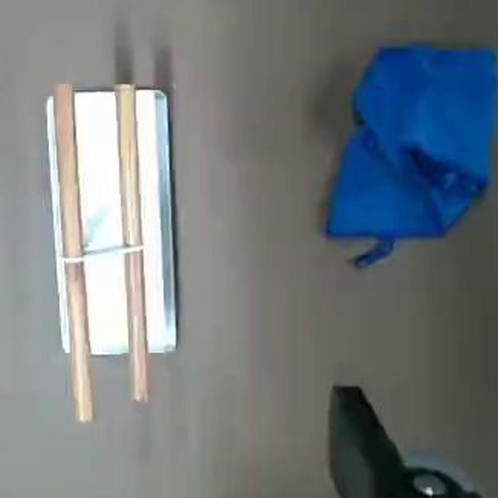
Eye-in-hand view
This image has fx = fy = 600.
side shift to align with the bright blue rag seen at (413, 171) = Right by 20.1 cm.
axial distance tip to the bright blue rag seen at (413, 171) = 38.5 cm.
